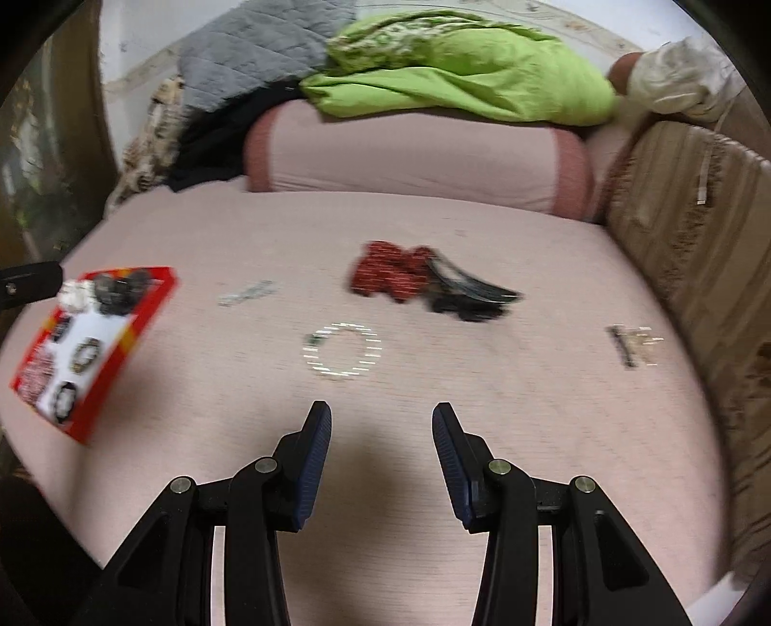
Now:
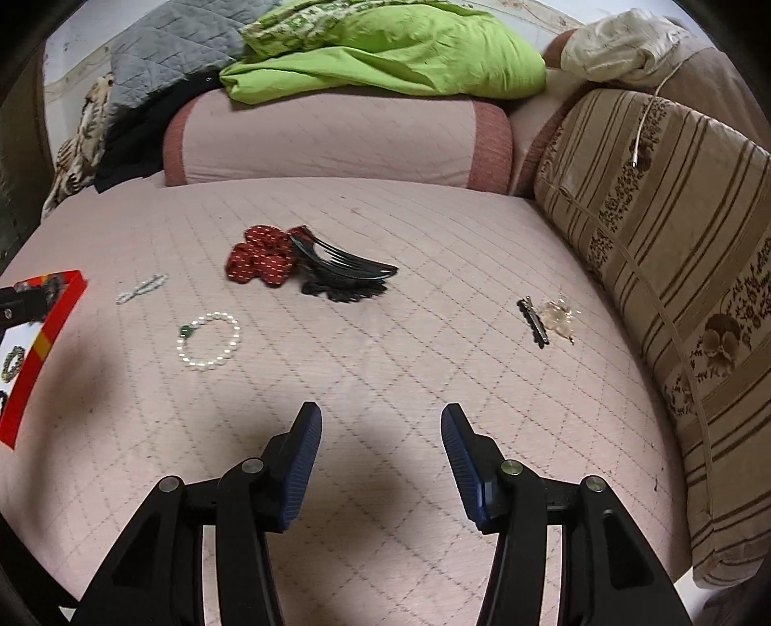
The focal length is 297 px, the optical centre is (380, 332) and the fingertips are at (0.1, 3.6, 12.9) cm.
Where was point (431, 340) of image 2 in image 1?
[547, 360]
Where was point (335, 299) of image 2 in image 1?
[462, 318]
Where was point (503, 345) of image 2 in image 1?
[601, 367]
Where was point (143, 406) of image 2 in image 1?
[271, 413]
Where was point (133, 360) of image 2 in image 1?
[251, 365]
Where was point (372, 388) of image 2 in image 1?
[506, 403]
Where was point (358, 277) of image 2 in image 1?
[484, 299]
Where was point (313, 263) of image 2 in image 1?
[442, 283]
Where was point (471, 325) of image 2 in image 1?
[576, 348]
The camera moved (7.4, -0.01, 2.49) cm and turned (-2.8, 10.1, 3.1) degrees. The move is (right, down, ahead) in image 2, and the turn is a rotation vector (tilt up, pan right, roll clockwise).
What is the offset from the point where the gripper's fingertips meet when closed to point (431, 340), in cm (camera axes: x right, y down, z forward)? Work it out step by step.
In image 1: (547, 360)
Lens distortion: too large to triangulate
Estimated depth ≈ 26.1 cm
Right of the camera = (x − centre x) × depth ÷ focal length = (431 − 380) × 26.1 ÷ 297 = 4.5 cm
Down from the camera = (y − centre y) × depth ÷ focal length = (340 − 332) × 26.1 ÷ 297 = 0.7 cm
From the fingertips = (right, down, depth) − fingertips = (4.5, 0.7, 26.1) − (0.1, 3.6, 12.9) = (4.4, -2.9, 13.2) cm
Would the fingertips close on that exact spot? no
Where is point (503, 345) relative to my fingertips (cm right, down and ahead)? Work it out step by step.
In image 1: (601, 367)
Lens distortion: too large to triangulate
Estimated depth ≈ 26.4 cm
Right of the camera ≈ 11.7 cm
Down from the camera ≈ 1.3 cm
From the fingertips = (right, down, depth) − fingertips = (11.7, 1.3, 26.4) − (0.1, 3.6, 12.9) = (11.6, -2.3, 13.5) cm
Would the fingertips close on that exact spot? no
